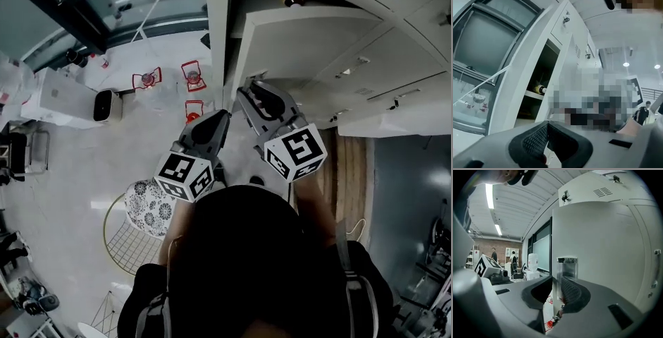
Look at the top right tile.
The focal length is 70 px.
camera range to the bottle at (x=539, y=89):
0.422 meters
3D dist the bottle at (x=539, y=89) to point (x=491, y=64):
0.767 meters
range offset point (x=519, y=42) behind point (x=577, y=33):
0.331 meters
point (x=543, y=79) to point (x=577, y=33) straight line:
0.445 meters
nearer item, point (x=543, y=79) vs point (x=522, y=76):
point (x=522, y=76)
